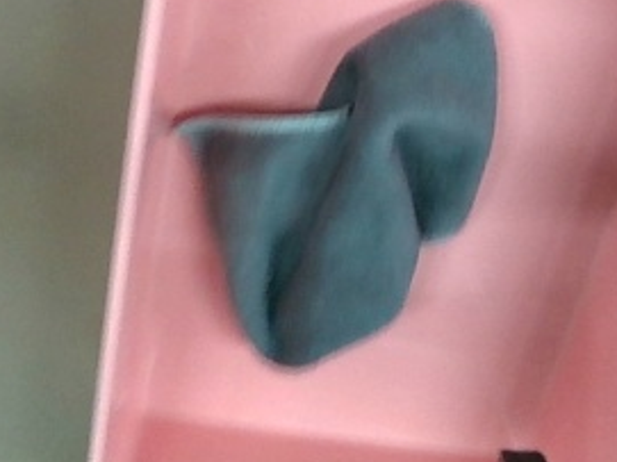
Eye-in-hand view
Looking at this photo, is point 476,283 farther from the camera than point 408,92? Answer: yes
What is the depth value of the cloth at 358,180? Answer in a sentence. Answer: Seen from the camera, the cloth at 358,180 lies at a depth of 37.3 cm.
How far back from the lens is point 408,328? Answer in a sentence. Answer: From the viewpoint of this photo, point 408,328 is 46.9 cm away.
Guess how far point 492,117 is from the lens. Answer in a sentence. Answer: As far as I can tell, point 492,117 is 39.0 cm from the camera.
How far do you reckon the cloth at 358,180 is from point 590,58? Answer in a sentence. Answer: Measured in 3D, the distance from the cloth at 358,180 to point 590,58 is 12.6 cm.
